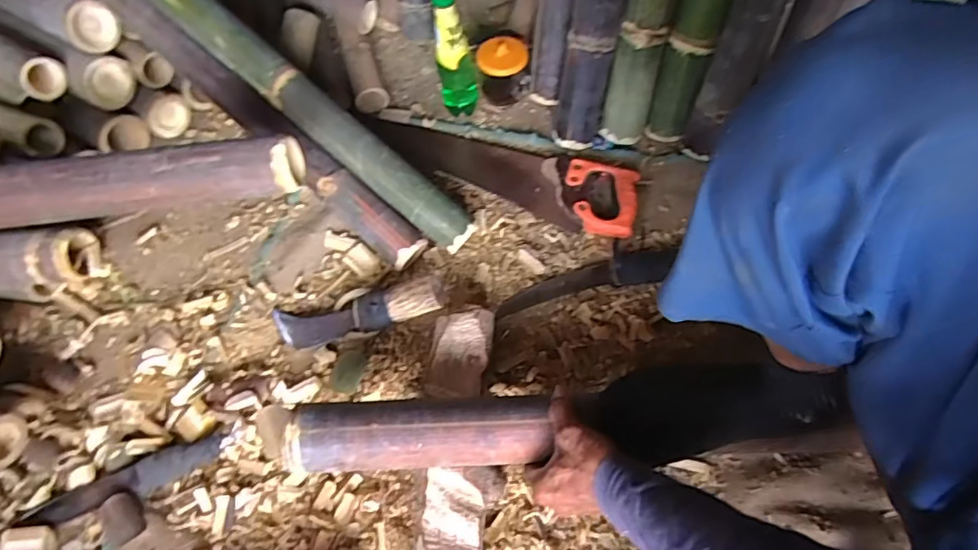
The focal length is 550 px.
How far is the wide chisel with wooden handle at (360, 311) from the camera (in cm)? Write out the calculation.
Endpoints: (278, 332), (446, 293)
Actual size ≈ 22.6 cm
Size in the image = sqrt((446 - 278)^2 + (332 - 293)^2) = 172 px
Distance = focal length * actual size / size in the image = 550 * 22.6 / 172 = 72.3 cm
